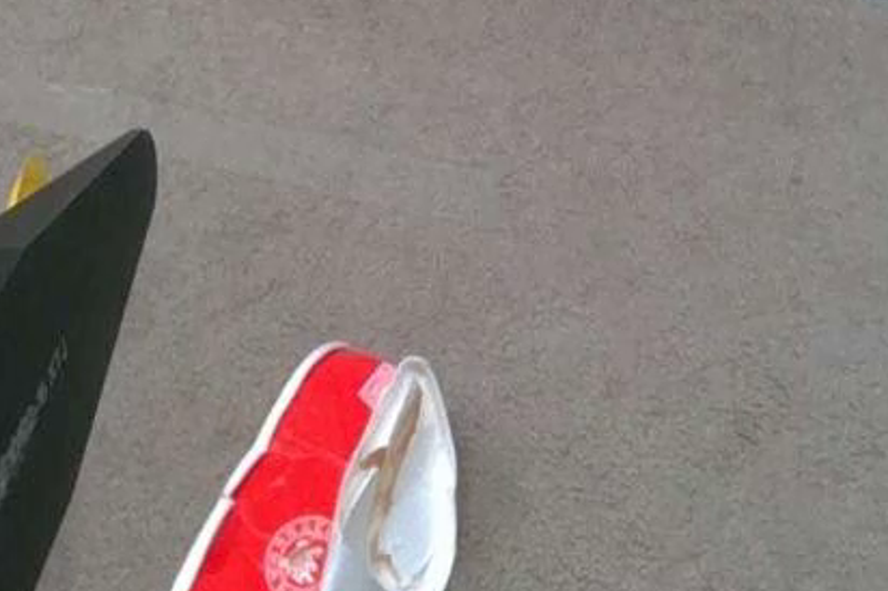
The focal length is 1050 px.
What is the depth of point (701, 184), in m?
0.743
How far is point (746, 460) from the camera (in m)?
0.581
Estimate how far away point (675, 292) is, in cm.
66.4
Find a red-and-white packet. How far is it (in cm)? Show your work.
Pixel: (322, 557)
Edge pixels: (235, 468), (447, 575)
Size in the image = sqrt((447 - 235)^2 + (575 - 468)^2) = 237 px
Real size ≈ 11.0 cm
Distance from the camera = focal length * real size / size in the image = 1050 * 11.0 / 237 = 48.7 cm
